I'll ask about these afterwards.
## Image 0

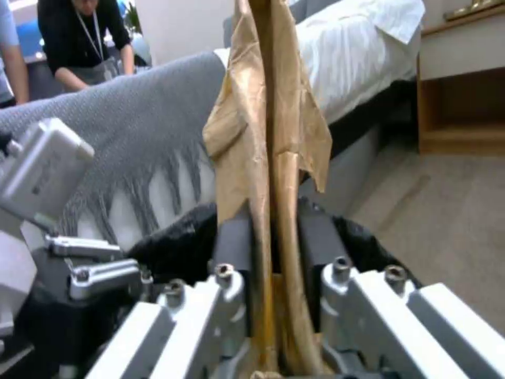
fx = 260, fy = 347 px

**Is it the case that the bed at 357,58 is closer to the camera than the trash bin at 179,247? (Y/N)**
N

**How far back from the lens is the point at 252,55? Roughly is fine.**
Somewhere near 0.14 metres.

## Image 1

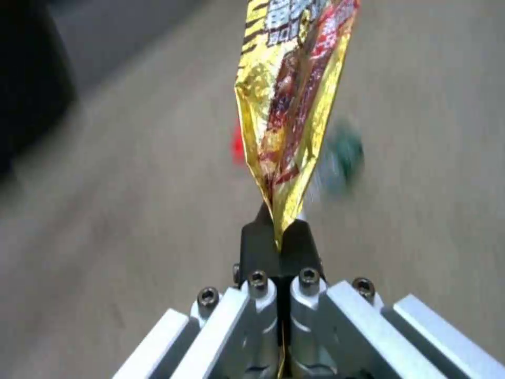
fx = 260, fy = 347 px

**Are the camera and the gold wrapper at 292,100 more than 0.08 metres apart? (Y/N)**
Y

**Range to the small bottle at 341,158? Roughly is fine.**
About 0.39 metres from the camera.

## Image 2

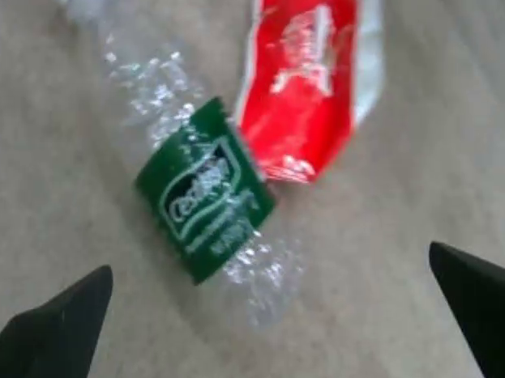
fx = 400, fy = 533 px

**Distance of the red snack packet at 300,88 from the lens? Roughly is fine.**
About 0.28 metres.

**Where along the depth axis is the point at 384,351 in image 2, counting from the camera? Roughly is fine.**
0.31 metres, roughly.

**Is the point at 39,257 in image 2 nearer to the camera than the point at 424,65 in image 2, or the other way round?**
The point at 39,257 in image 2 is nearer.

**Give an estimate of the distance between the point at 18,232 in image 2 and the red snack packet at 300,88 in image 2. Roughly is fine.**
Best guess: 0.19 metres.

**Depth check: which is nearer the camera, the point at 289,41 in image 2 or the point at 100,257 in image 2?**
That's the point at 100,257 in image 2.

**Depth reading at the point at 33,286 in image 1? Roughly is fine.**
Depth: 0.42 metres.

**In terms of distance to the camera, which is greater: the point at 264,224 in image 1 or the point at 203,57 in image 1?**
I think the point at 203,57 in image 1.

